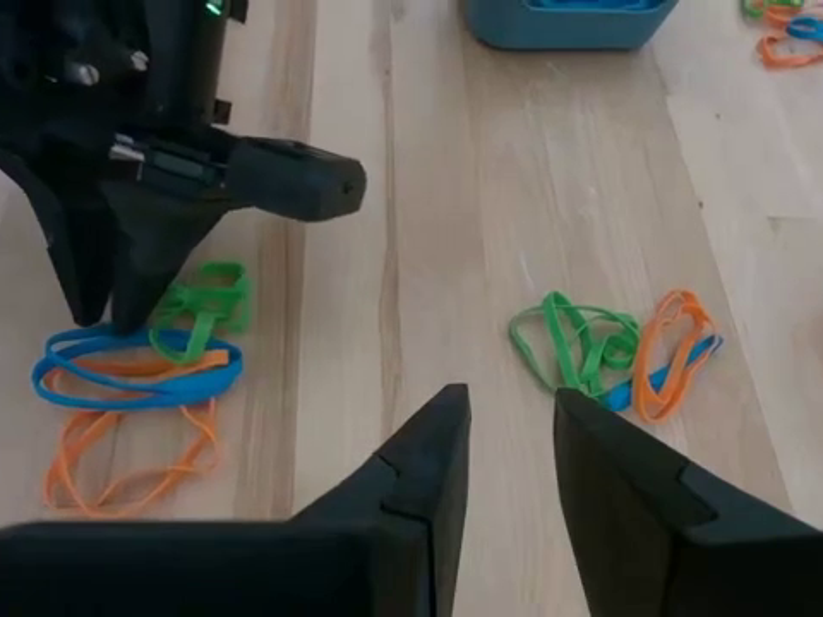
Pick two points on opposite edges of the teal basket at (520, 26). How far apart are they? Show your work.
Physical size: about 12.9 cm
Opposite edges: (468, 24), (660, 24)
Apparent size = 660 - 468 = 192 px
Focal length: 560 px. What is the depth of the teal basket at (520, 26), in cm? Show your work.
Distance = focal length * physical size / apparent size = 560 * 12.9 / 192 = 37.6 cm
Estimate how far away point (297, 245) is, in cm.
28.1
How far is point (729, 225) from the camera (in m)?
0.340
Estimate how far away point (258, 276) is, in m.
0.270
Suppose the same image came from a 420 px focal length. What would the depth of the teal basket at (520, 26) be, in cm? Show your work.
Distance = focal length * physical size / apparent size = 420 * 12.9 / 192 = 28.2 cm
